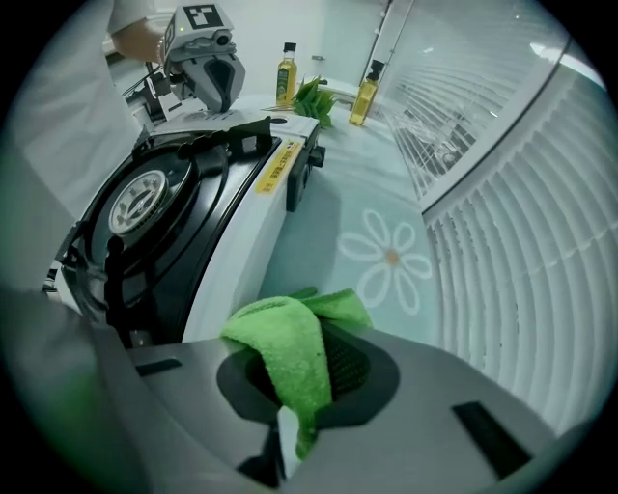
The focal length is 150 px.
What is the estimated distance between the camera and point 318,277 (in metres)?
0.165

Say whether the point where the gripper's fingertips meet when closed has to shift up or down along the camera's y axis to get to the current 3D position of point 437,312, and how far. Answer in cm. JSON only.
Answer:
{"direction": "down", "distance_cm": 4.5}

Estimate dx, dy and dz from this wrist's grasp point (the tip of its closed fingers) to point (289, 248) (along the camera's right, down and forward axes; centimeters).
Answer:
(-2.0, -5.2, 6.7)

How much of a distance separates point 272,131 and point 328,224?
132 millimetres

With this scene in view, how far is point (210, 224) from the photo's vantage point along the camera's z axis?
79 millimetres

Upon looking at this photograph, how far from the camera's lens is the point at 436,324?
161 mm

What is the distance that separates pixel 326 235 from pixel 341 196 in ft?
0.254

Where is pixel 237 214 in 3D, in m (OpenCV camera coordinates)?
(-0.047, -0.021, 0.086)

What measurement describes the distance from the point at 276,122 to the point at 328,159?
0.439ft

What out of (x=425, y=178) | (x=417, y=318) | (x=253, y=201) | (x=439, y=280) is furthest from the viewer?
(x=425, y=178)

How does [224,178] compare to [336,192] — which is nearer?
[224,178]

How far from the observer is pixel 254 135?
0.351ft

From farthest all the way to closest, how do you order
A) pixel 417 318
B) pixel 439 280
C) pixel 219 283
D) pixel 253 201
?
pixel 439 280 → pixel 417 318 → pixel 253 201 → pixel 219 283

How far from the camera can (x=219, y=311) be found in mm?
66

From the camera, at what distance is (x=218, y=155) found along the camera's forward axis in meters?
0.101

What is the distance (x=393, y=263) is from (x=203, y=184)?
228mm

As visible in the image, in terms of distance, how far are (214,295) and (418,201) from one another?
13.72 inches

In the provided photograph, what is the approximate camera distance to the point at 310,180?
0.729ft

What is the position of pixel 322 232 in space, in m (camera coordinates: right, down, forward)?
(0.013, -0.020, 0.189)

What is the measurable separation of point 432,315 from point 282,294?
21.1 cm

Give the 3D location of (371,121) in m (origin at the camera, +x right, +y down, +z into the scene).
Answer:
(0.222, -0.472, 0.422)

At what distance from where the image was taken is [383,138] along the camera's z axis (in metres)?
0.360

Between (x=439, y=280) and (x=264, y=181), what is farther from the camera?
(x=439, y=280)

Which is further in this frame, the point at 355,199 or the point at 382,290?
the point at 355,199

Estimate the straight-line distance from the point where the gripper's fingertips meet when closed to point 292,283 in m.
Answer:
0.055

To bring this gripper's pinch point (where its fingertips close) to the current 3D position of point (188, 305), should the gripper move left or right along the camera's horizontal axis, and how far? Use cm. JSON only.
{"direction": "left", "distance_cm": 5.7}

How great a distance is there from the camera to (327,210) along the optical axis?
8.04 inches
